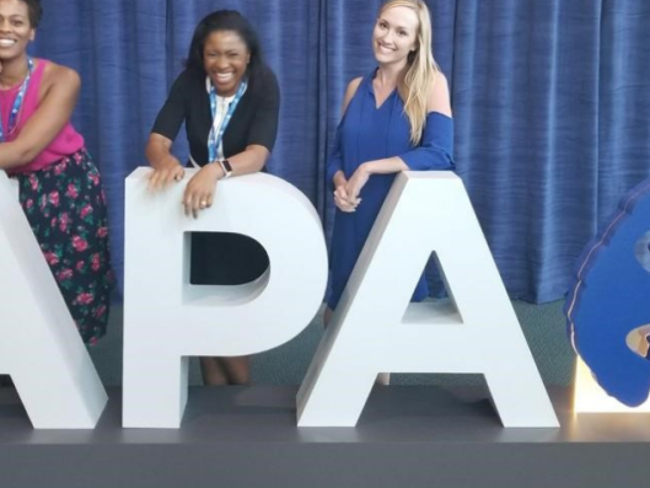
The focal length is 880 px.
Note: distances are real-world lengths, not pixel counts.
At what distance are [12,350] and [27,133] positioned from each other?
19.2 inches

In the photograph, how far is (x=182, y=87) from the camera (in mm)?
2045

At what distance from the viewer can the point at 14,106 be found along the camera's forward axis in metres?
1.98

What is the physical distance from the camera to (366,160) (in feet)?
7.32

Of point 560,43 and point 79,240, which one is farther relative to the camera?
point 560,43

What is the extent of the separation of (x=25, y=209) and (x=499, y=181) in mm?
2127

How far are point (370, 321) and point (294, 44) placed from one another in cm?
194

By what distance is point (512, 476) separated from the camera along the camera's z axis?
1.79 metres

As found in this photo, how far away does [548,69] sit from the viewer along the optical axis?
138 inches

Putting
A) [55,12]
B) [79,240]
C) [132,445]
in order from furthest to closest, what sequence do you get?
[55,12] > [79,240] > [132,445]

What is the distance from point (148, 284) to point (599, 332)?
0.92 meters

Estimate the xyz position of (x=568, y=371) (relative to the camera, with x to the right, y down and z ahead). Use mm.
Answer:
(807, 423, 2953)

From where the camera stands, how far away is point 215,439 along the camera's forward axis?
1.75m

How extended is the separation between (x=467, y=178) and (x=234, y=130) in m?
1.83

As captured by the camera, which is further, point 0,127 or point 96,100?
point 96,100

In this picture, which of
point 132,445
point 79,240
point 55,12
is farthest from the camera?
point 55,12

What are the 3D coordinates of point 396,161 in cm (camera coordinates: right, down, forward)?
(17, -19, 207)

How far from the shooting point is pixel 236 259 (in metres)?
2.17

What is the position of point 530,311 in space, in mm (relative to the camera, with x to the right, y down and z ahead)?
(838, 275, 3626)

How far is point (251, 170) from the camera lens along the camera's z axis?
1.88m

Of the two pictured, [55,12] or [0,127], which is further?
[55,12]

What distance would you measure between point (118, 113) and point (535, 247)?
5.84 feet

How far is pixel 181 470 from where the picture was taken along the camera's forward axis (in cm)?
175
